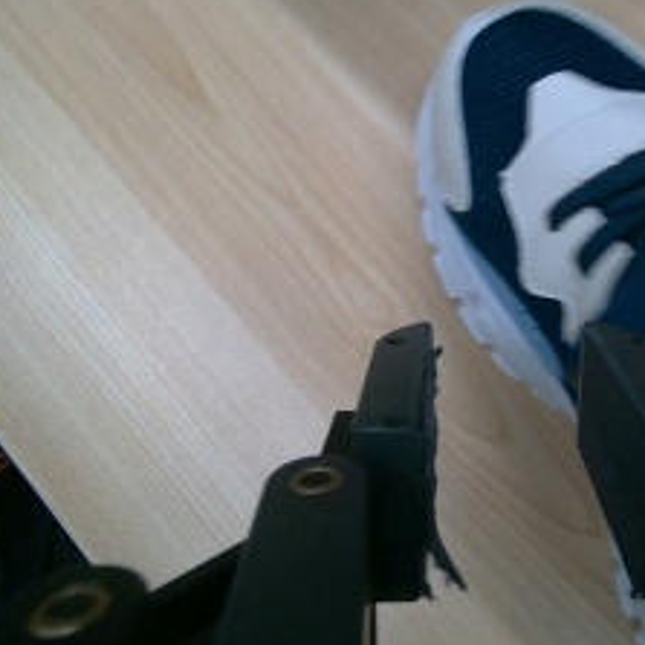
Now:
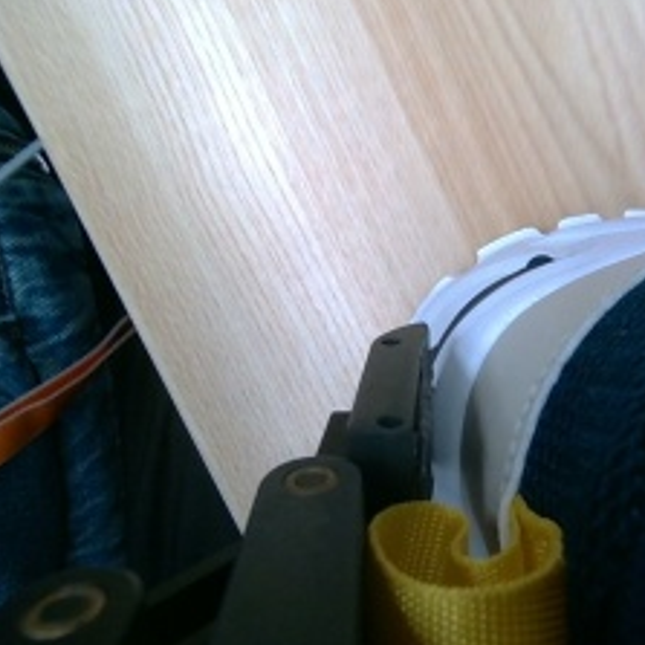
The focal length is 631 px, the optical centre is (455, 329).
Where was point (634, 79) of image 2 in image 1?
[289, 160]
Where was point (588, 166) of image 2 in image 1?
[273, 217]
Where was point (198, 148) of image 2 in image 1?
[10, 276]
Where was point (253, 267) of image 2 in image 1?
[59, 343]
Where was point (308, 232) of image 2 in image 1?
[95, 309]
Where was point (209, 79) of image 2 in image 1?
[14, 231]
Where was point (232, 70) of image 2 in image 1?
[29, 221]
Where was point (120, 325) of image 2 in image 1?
out of view
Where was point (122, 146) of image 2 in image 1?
out of view
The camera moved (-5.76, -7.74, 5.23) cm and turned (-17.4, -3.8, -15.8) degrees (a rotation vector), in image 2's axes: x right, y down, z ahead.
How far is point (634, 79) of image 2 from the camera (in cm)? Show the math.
Match in image 1: (289, 160)
Lens distortion: small
Without the rotation = (289, 160) rotated by (17.4, 3.8, 15.8) degrees = (399, -106)
Parallax in x = 399 - 634 = -235 px
Pixels from centre = 399 - 455 = -56 px
Depth = (focal length * move right - pixels from centre * move ahead) / parallax = (631 * (-5.76) - (-56) * 5.23) / (-235) = (-3634.56 - (-292.88)) / (-235) = -3341.68 / (-235) = 14.2 cm
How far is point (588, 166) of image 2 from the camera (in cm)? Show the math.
Match in image 1: (273, 217)
Lens distortion: small
Without the rotation = (273, 217) rotated by (17.4, 3.8, 15.8) degrees = (368, -40)
Parallax in x = 368 - 588 = -220 px
Pixels from centre = 368 - 455 = -87 px
Depth = (focal length * move right - pixels from centre * move ahead) / parallax = (631 * (-5.76) - (-87) * 5.23) / (-220) = (-3634.56 - (-455.01)) / (-220) = -3179.55 / (-220) = 14.5 cm
